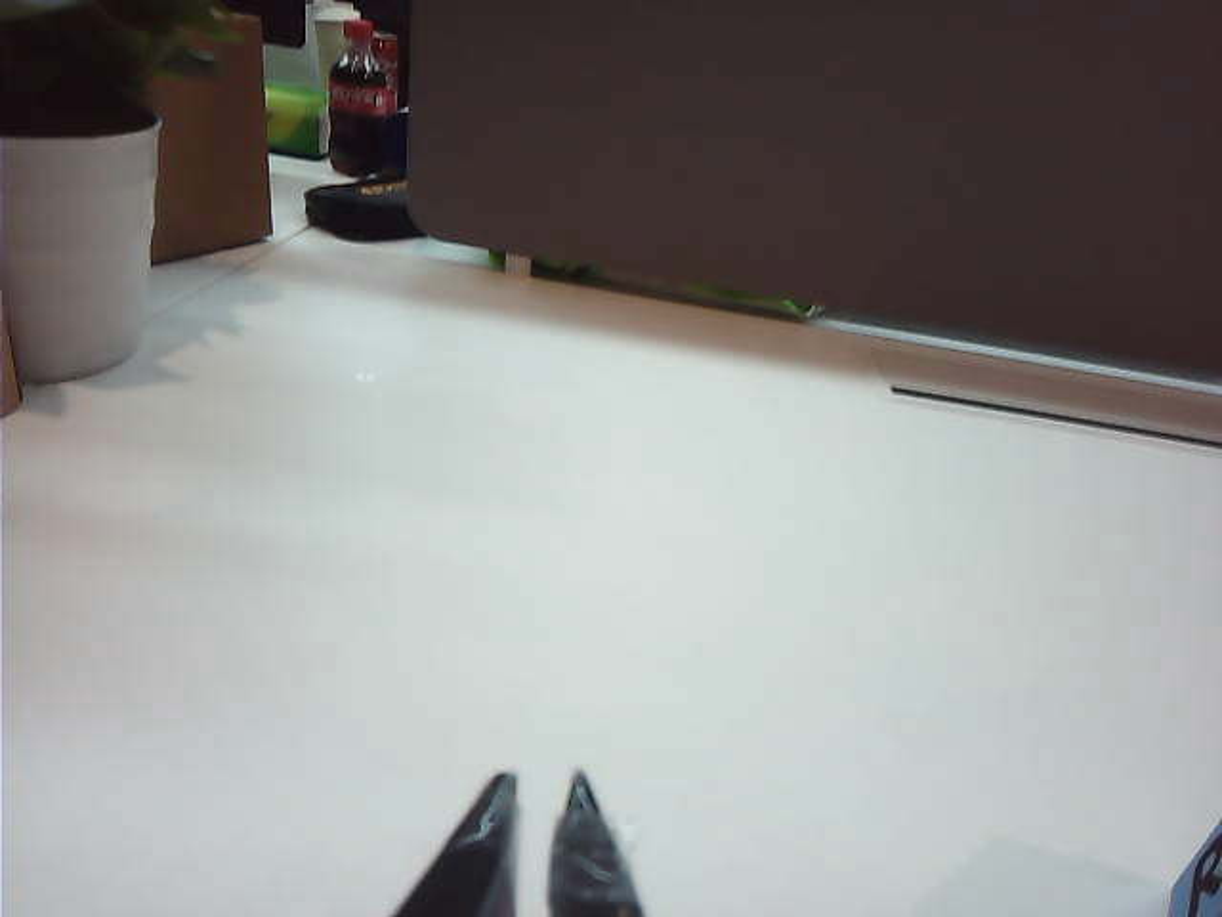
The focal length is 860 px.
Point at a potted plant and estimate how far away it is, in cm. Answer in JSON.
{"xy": [79, 58], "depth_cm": 47.5}
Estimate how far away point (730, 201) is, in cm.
74.6
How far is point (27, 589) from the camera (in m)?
0.353
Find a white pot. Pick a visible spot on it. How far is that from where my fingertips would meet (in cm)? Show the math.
Where the fingertips would meet: at (542, 808), depth ~ 9.5 cm
White pot: at (73, 191), depth ~ 45.4 cm
Forward = object depth - fingertip depth = 45.4 - 9.5 = 35.9 cm
Right of the fingertips ~ -28.0 cm
Down from the fingertips ~ -17.8 cm
Distance = sqrt(forward**2 + right**2 + down**2) = sqrt(35.9**2 + (-28.0)**2 + (-17.8)**2) = 48.9 cm
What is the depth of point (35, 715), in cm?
29.8
